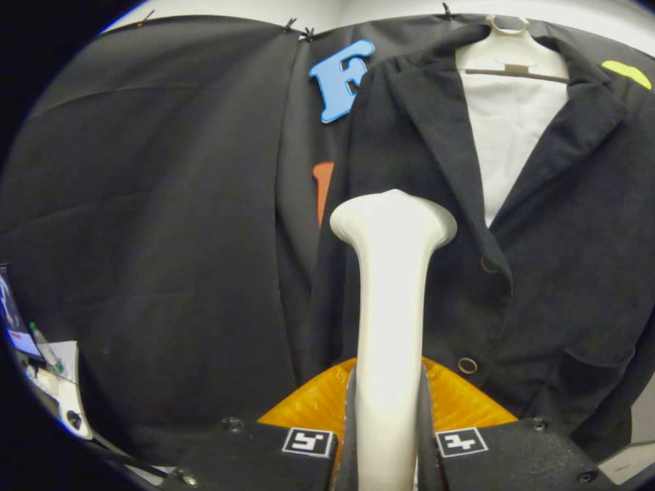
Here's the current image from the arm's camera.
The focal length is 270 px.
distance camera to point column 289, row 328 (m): 0.980
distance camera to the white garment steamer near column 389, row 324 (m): 0.115
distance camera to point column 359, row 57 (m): 0.729
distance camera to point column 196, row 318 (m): 0.777
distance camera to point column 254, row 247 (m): 0.873
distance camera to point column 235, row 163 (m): 0.795
